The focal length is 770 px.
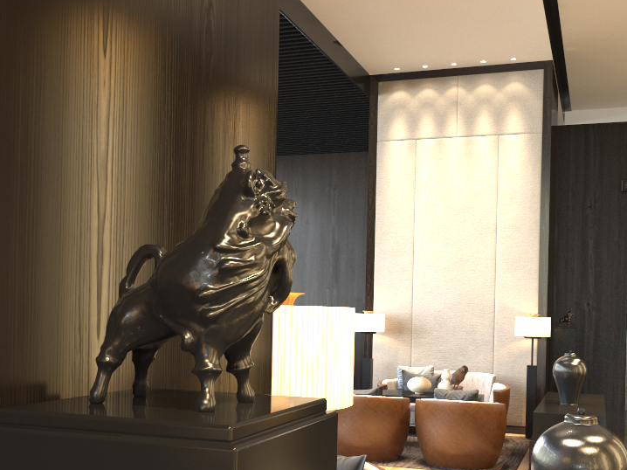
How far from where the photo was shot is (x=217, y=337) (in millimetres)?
663

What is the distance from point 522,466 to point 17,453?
21.6 feet

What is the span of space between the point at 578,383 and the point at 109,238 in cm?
664

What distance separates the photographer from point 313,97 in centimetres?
967

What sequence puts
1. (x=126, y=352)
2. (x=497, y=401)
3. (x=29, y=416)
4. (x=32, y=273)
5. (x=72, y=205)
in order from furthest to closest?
(x=497, y=401) → (x=72, y=205) → (x=32, y=273) → (x=126, y=352) → (x=29, y=416)

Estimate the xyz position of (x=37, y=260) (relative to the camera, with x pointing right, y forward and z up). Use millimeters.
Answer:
(-282, 798, -27)

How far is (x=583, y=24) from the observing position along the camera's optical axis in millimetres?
8284

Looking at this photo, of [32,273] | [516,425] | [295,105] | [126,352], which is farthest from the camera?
[295,105]

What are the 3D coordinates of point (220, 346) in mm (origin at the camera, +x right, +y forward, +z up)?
(-81, 666, -96)

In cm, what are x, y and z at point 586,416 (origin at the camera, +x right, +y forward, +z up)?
(88, 242, -58)

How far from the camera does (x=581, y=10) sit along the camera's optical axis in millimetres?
7925

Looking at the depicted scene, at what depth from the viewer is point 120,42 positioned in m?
0.95

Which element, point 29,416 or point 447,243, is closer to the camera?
point 29,416

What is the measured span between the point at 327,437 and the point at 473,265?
8.31 meters

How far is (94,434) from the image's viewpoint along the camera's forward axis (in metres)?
0.61

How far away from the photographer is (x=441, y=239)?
29.6 feet

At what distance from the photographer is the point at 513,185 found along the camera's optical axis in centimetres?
880

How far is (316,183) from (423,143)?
3881mm

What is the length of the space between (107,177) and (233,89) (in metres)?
0.37

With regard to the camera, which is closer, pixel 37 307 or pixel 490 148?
pixel 37 307

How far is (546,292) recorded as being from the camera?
853cm

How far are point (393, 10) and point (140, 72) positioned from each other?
691 centimetres

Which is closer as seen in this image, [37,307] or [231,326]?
[231,326]
